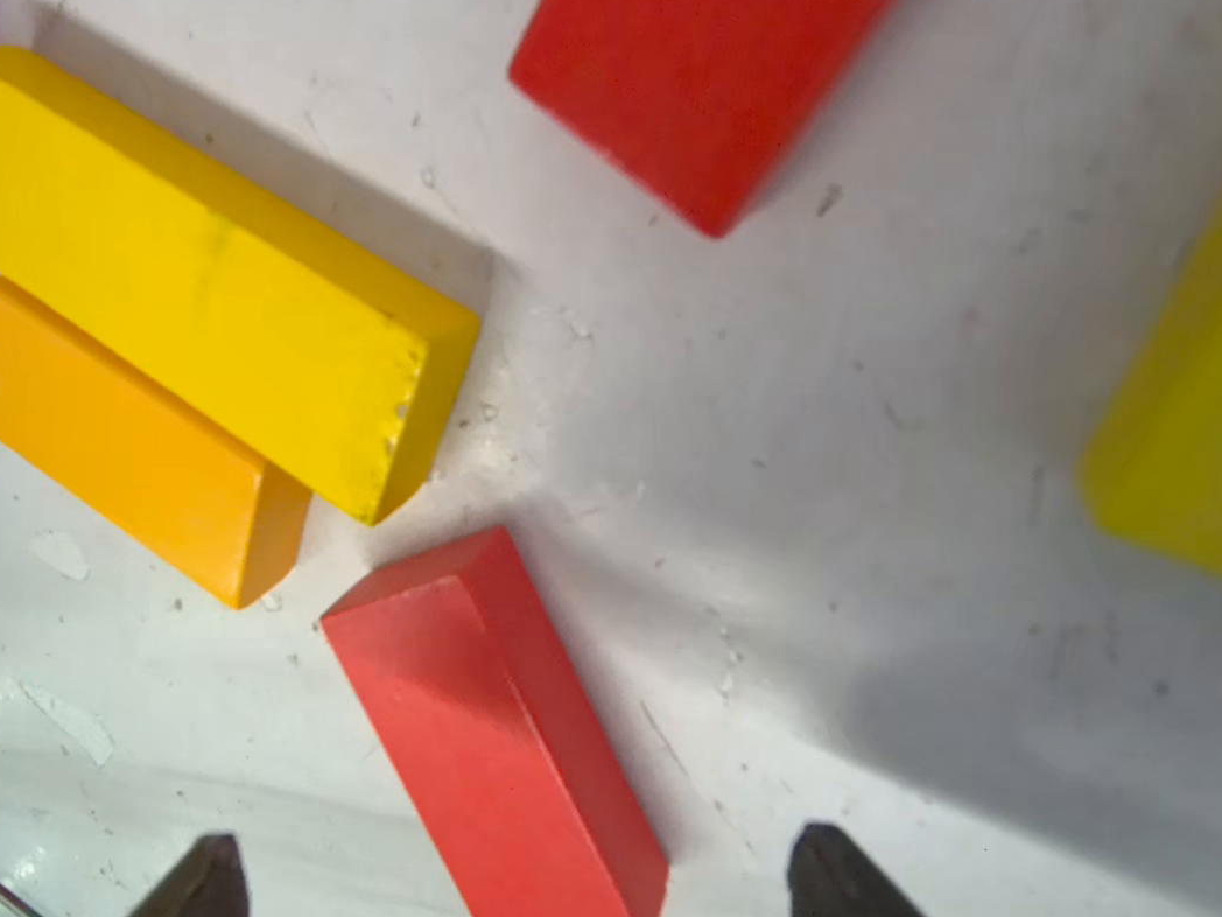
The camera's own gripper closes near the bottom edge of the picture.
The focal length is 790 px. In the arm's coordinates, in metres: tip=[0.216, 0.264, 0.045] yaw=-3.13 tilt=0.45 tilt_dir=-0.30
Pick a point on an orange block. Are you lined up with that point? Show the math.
Orange block: at (131, 445)
Going straight down, the gripper lands at: (580, 754)
Gap right in the picture ≈ -0.076 m
Gap up in the picture ≈ 0.035 m
Picture right, in the arm's axes = (cos(yaw), sin(yaw)) = (cos(-3.13), sin(-3.13)) = (-1.000, -0.012)
Picture up, in the arm's axes = (-sin(yaw), cos(yaw)) = (0.012, -1.000)
Move = gap right × picture right + gap up × picture up = -0.076 × (-1.000, -0.012) + 0.035 × (0.012, -1.000) = (0.076, -0.034) m
Target = tip + move = (0.216, 0.264) + (0.076, -0.034) = (0.292, 0.230) m
Length of the move = √(0.076² + (-0.034)²) = 0.083 m
Lined up (within 0.02 m)? 0.083 ≥ 0.02, so no
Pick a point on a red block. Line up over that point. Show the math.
Red block: at (498, 736)
Going straight down, the gripper lands at: (580, 754)
Gap right in the picture ≈ -0.011 m
Gap up in the picture ≈ 0.002 m
Picture right, in the arm's axes = (cos(yaw), sin(yaw)) = (cos(-3.13), sin(-3.13)) = (-1.000, -0.012)
Picture up, in the arm's axes = (-sin(yaw), cos(yaw)) = (0.012, -1.000)
Move = gap right × picture right + gap up × picture up = -0.011 × (-1.000, -0.012) + 0.002 × (0.012, -1.000) = (0.011, -0.002) m
Target = tip + move = (0.216, 0.264) + (0.011, -0.002) = (0.227, 0.262) m
Length of the move = √(0.011² + (-0.002)²) = 0.011 m
Lined up before the move (within 0.02 m)? 0.011 < 0.02, so yes
